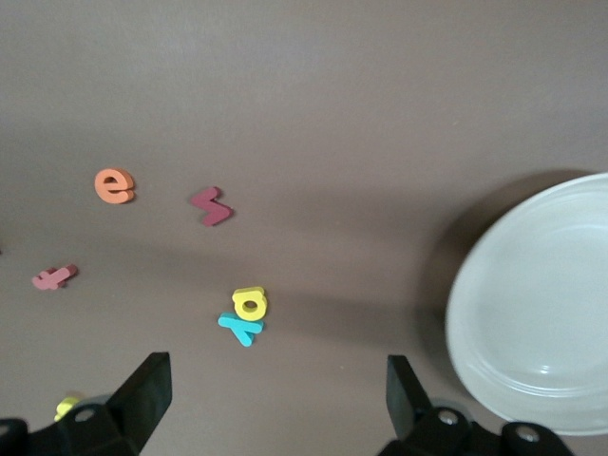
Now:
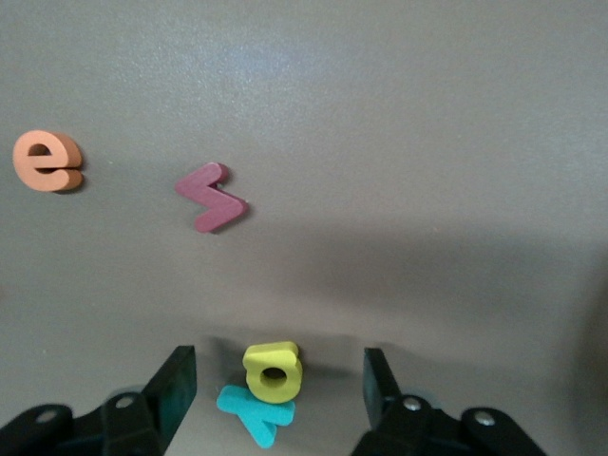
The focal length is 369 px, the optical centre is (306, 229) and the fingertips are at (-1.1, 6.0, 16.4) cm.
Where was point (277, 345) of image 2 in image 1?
[251, 288]
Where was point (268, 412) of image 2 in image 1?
[247, 326]
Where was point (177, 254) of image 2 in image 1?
[191, 237]
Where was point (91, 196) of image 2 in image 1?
[140, 205]
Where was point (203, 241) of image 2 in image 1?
[207, 230]
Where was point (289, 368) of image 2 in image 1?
[259, 300]
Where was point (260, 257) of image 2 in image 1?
[240, 239]
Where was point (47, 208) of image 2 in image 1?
[114, 212]
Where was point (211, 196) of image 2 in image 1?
[211, 206]
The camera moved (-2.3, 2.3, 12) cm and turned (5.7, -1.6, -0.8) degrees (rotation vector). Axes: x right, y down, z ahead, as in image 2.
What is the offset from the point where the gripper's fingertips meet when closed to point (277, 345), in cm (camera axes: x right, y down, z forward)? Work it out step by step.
Same point in image 1: (251, 288)
Lens distortion: small, but there's too little parallax to triangulate reliably
Depth ~ 16.5 cm
Right of the camera = (x - centre x) * depth / focal length = (277 - 306) * 16.5 / 369 = -1.3 cm
Down from the camera = (y - centre y) * depth / focal length = (345 - 229) * 16.5 / 369 = 5.2 cm
From the fingertips = (right, down, depth) - fingertips = (-1.3, 5.2, 16.5) - (-1.1, 6.0, 16.4) = (-0.2, -0.8, 0.1) cm
Would the fingertips close on that exact spot? yes
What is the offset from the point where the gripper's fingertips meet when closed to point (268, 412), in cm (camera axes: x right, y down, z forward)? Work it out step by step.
Same point in image 1: (247, 326)
Lens distortion: small
Corrected for the turn = (247, 326) rotated by (-5.7, 1.6, 0.8) degrees = (254, 365)
Shift in y = 365 - 412 = -47 px
Pixels from centre = 365 - 229 = 136 px
Depth = (focal length * move down - pixels from centre * move ahead) / shift = (369 * 2.3 - 136 * 12) / (-47) = (848.7 - 1632) / (-47) = -783.3 / (-47) = 16.7 cm
Right of the camera = (x - centre x) * depth / focal length = (268 - 306) * 16.7 / 369 = -1.7 cm
Down from the camera = (y - centre y) * depth / focal length = (412 - 229) * 16.7 / 369 = 8.3 cm
From the fingertips = (right, down, depth) - fingertips = (-1.7, 8.3, 16.7) - (-1.1, 6.0, 16.4) = (-0.6, 2.3, 0.3) cm
Would the fingertips close on that exact spot? no
